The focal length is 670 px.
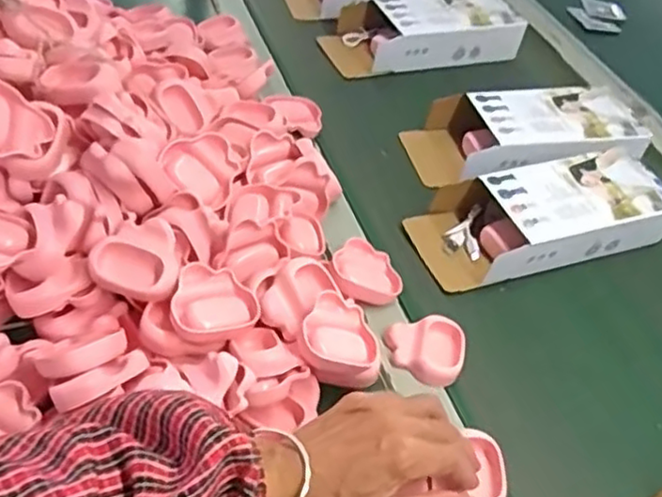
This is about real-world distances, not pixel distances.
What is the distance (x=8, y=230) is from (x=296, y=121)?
0.30 m

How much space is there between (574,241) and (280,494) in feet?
1.19

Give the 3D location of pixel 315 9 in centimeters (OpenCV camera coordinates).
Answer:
(-1.8, -30.7, 87.8)

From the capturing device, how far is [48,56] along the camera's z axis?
1.819 feet

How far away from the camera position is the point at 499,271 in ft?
1.87

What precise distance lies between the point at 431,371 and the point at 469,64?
1.565ft

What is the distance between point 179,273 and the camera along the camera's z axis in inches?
19.29

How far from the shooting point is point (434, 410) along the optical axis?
0.43 meters

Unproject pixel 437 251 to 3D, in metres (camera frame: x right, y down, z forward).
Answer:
(0.099, 0.003, 0.615)

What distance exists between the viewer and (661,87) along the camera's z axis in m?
1.26

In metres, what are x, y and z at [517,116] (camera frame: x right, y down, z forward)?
(0.194, -0.136, 0.690)

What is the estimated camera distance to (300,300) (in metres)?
0.50

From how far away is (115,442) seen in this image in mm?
341

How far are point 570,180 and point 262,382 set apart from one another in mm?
350

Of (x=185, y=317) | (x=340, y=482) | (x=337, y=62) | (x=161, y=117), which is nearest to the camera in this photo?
(x=340, y=482)

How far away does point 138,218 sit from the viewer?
1.695 ft

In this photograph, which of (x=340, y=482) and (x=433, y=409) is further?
(x=433, y=409)

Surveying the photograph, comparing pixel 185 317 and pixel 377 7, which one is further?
pixel 377 7

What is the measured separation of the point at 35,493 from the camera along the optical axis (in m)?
0.30

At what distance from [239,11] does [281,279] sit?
71.6 cm

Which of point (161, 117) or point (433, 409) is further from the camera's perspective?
point (161, 117)

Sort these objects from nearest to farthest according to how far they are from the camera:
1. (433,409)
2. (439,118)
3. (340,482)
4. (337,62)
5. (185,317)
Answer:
1. (340,482)
2. (433,409)
3. (185,317)
4. (439,118)
5. (337,62)

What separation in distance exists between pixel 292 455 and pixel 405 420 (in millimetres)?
71
